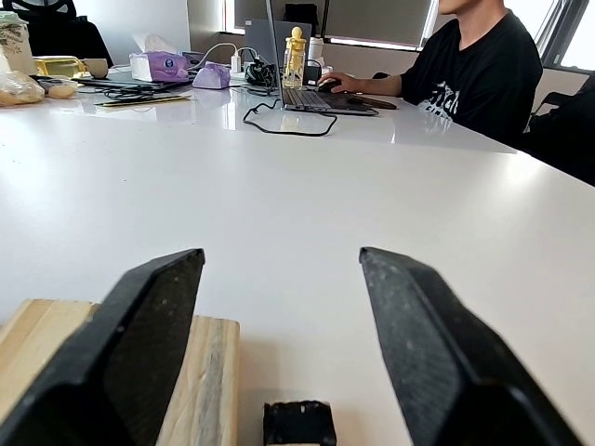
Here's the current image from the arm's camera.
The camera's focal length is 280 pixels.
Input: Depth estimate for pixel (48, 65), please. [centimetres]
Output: That's 66.9 centimetres.
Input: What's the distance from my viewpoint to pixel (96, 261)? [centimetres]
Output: Roughly 18.4 centimetres.
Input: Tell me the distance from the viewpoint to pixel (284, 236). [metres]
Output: Its depth is about 0.228 metres.
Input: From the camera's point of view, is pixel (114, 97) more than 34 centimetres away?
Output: yes
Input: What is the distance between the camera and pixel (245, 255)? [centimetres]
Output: Around 20.3 centimetres.
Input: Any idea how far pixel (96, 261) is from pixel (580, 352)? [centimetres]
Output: That's roughly 29.7 centimetres.
